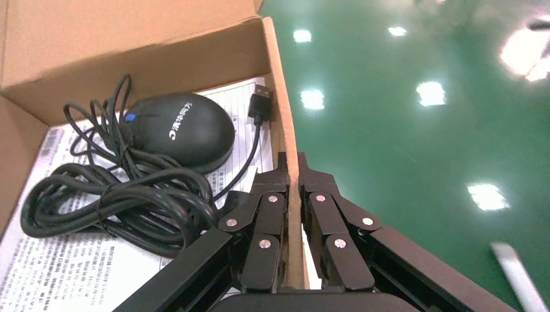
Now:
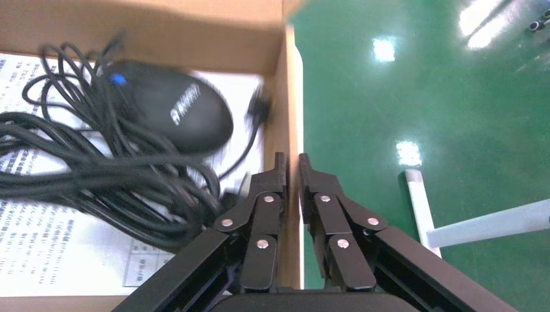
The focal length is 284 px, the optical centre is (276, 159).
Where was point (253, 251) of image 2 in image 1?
on the gripper
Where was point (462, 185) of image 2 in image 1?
out of view
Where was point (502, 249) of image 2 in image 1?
out of view
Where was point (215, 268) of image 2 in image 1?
on the gripper
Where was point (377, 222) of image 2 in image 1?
on the gripper
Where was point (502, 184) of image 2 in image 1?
out of view
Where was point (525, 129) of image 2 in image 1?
out of view
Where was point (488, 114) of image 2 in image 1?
out of view
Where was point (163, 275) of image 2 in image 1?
on the gripper
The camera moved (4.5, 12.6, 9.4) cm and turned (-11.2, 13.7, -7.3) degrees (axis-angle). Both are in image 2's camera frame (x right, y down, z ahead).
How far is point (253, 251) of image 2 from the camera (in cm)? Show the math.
Match in image 1: it moves with the camera, so can't triangulate
Depth ≈ 8.3 cm
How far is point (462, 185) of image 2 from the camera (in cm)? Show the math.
Match in image 1: out of view, so can't triangulate
Depth ≈ 30.1 cm
